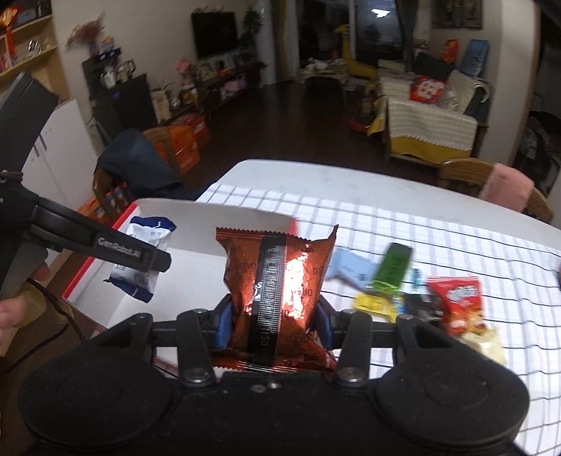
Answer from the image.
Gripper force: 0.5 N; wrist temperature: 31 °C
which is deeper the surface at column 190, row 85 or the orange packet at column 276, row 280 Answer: The surface at column 190, row 85.
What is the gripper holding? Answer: It is holding a shiny orange-brown packet with a dark printed strip down the middle.
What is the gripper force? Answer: 0.5 N
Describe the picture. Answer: A gripper holds a shiny packet above a table with a checked cloth, a white box and several small packets, with a living area behind.
